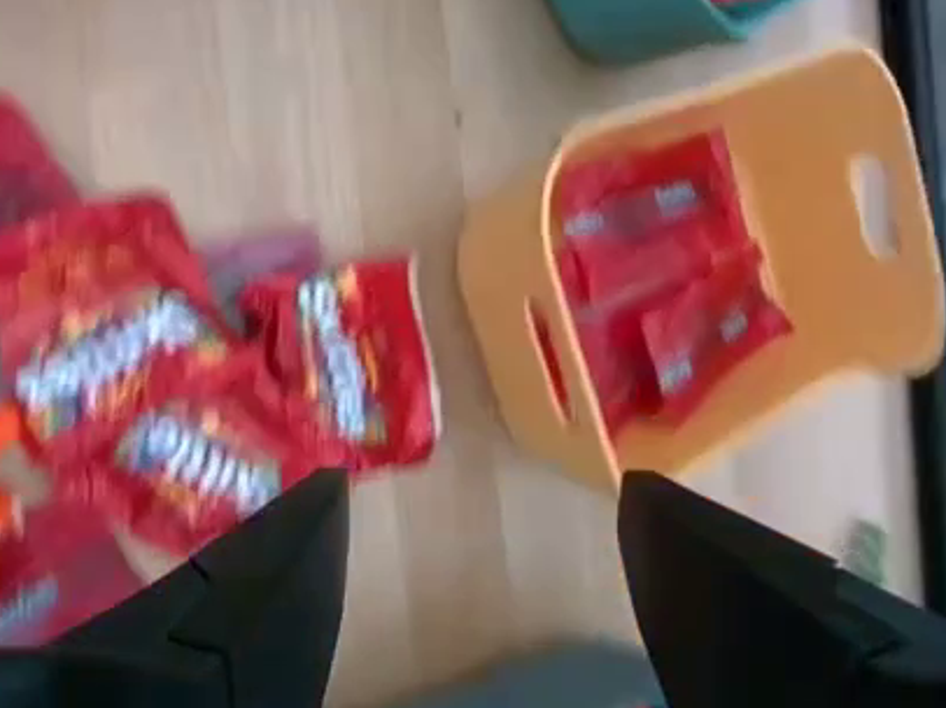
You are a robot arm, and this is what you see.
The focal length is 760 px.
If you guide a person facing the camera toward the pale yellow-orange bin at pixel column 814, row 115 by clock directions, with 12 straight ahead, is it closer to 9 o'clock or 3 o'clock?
9 o'clock
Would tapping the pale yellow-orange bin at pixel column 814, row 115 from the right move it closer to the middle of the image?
yes
